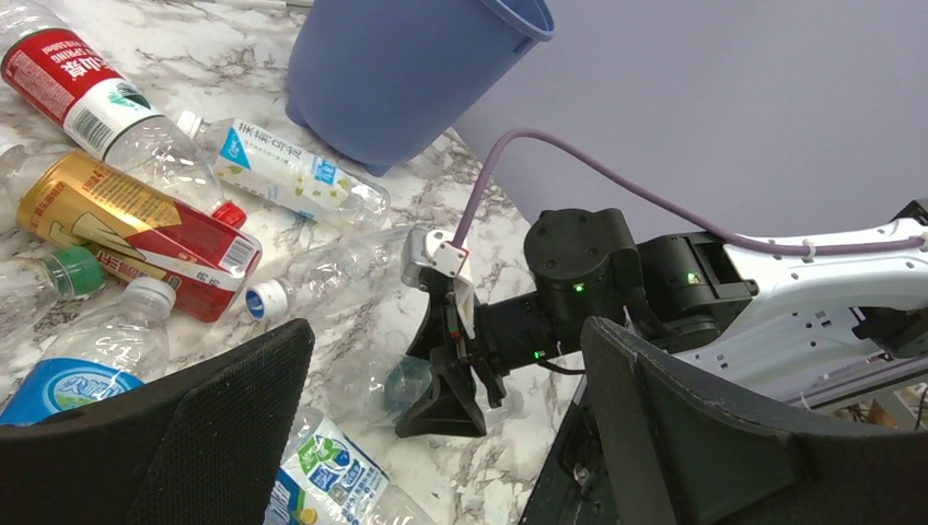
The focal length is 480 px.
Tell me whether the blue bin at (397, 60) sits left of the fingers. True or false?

True.

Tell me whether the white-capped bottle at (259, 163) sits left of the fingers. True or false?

True.

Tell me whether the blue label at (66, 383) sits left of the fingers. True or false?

True.

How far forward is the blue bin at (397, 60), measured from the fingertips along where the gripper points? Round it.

15 in.

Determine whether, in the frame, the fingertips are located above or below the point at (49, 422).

Above.

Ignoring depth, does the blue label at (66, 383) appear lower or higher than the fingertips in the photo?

Lower.

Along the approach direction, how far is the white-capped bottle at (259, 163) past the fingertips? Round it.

11 in.

